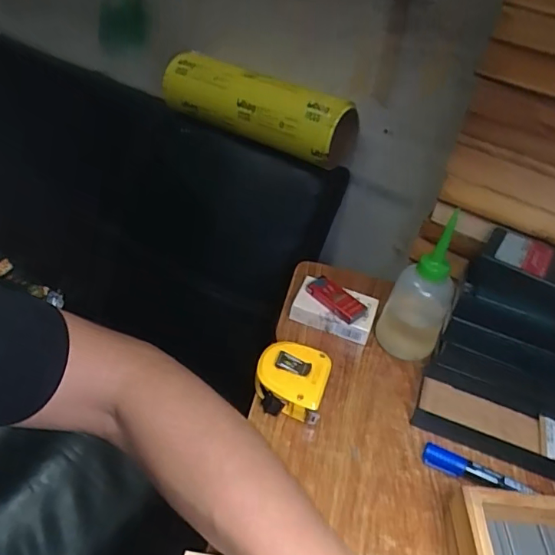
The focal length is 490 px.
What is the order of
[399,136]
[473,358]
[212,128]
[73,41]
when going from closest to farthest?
[473,358]
[399,136]
[212,128]
[73,41]

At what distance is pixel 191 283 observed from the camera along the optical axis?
2.764 ft

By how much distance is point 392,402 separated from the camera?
483mm

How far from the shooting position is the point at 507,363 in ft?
1.51

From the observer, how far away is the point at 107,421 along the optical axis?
1.091 ft

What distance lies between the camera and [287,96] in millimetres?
712

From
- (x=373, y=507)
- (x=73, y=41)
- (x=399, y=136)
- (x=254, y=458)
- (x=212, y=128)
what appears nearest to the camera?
(x=254, y=458)

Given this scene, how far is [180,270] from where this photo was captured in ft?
2.80

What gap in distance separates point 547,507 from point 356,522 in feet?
0.46

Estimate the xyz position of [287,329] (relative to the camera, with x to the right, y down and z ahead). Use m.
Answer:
(0.012, 0.058, 0.551)

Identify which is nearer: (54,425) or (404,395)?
(54,425)

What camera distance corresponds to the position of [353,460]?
1.400 ft

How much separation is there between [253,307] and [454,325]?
42.0cm

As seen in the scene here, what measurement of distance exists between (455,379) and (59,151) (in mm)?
839

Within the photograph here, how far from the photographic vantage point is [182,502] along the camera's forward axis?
308 millimetres

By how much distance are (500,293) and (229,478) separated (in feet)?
0.94

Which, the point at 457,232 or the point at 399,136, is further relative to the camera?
the point at 399,136

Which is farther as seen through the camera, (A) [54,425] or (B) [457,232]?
(B) [457,232]

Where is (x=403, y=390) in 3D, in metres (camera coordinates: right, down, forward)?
(0.128, 0.115, 0.497)

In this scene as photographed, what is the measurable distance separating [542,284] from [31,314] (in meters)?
0.39

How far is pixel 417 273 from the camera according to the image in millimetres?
479

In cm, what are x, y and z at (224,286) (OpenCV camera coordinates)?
(-8.8, 1.5, 82.2)

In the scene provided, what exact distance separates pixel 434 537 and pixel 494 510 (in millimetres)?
58
